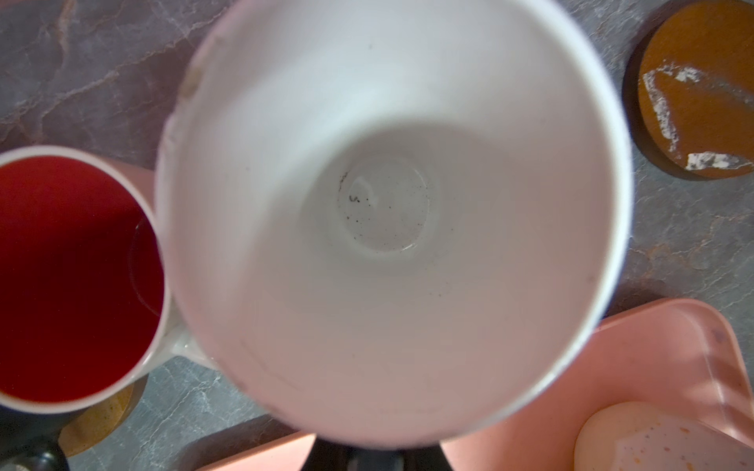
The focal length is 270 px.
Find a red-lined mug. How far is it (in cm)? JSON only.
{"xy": [92, 324], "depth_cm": 13.1}
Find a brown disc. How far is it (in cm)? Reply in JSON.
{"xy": [687, 123], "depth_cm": 16.9}
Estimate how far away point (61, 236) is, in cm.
12.6
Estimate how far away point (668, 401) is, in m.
0.179
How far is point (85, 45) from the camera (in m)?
0.179
